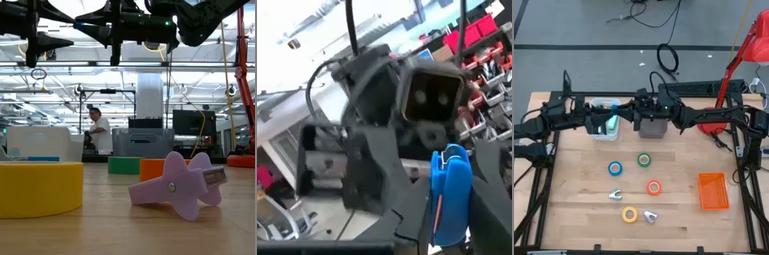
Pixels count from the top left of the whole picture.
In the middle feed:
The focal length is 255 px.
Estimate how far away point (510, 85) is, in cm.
192.0
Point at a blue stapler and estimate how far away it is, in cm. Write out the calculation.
Pixel: (449, 193)
Edge pixels: (451, 144), (451, 245)
Size in pixels = 245 − 144 = 101 px
Actual size ≈ 4.0 cm
Distance = focal length × actual size ÷ size in pixels = 255 × 4.0 ÷ 101 = 10.1 cm
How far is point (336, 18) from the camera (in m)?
4.24
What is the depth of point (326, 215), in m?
3.79
